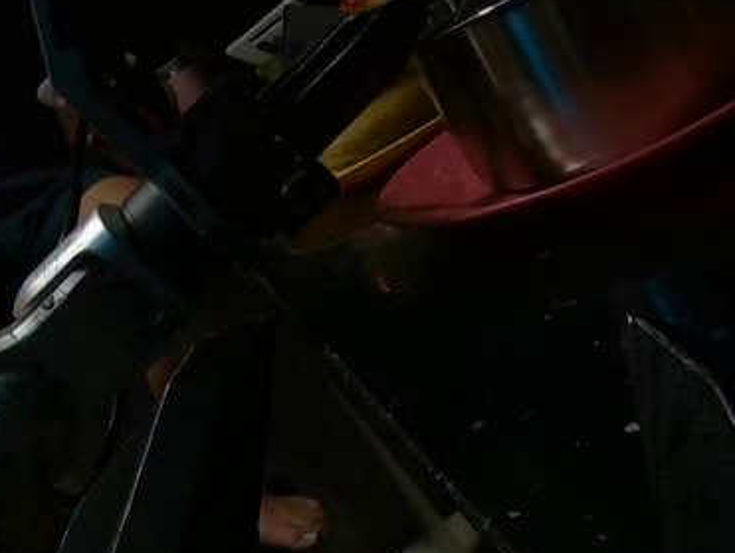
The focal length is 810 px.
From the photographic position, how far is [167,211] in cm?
28.8

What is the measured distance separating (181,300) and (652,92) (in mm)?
181

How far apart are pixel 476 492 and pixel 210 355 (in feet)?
0.29

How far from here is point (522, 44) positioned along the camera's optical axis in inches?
10.31

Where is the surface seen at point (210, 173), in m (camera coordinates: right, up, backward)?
(-0.055, 0.037, -0.281)

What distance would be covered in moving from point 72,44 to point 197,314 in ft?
0.36

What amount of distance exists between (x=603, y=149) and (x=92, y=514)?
9.06 inches

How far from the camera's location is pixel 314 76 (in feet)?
0.97

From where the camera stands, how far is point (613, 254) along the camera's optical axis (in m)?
0.23

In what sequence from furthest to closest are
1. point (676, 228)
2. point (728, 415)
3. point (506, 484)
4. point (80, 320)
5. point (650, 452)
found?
point (80, 320) > point (676, 228) > point (506, 484) > point (650, 452) > point (728, 415)

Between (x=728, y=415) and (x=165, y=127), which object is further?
(x=165, y=127)

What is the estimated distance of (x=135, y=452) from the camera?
0.255ft

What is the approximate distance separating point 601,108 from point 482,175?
6.2 cm

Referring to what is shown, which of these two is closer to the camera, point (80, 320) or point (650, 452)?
point (650, 452)

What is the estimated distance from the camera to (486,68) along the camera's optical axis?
0.27 meters

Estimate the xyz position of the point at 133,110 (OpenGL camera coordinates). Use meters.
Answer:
(-0.083, 0.059, -0.281)

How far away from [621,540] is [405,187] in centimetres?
24.9

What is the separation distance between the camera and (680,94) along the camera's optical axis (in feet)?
0.84

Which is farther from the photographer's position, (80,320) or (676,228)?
(80,320)

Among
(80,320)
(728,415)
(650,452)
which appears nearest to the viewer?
(728,415)

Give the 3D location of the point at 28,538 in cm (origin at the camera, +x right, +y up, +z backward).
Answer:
(-12.3, -9.4, -30.1)

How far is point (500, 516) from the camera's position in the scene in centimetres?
15.2

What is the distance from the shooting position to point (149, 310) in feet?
0.97
